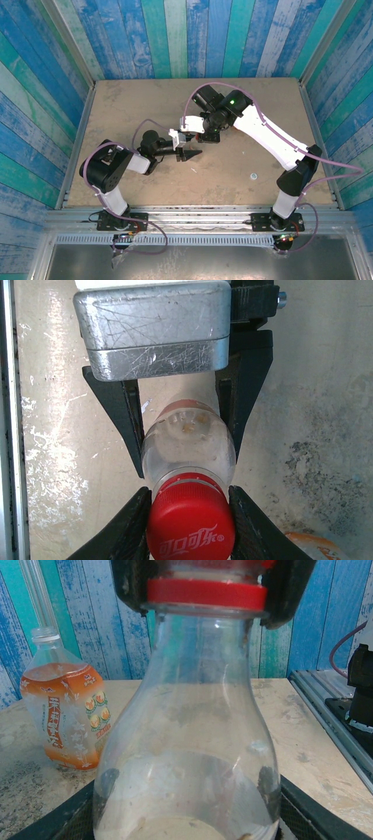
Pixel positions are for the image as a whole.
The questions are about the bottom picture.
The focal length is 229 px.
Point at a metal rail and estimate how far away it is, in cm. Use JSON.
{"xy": [332, 718], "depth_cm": 42.2}
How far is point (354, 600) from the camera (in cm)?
56.6
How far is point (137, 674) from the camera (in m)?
0.742
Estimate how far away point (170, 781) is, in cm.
6.5
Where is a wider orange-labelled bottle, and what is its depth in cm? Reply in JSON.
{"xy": [64, 711], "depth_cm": 29.1}
